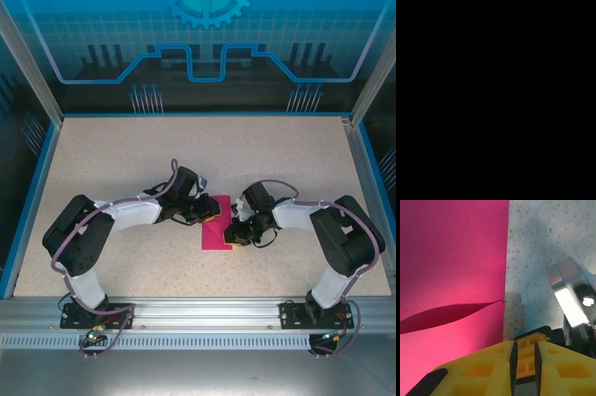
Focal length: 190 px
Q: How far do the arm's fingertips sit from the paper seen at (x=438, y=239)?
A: 0.082 metres
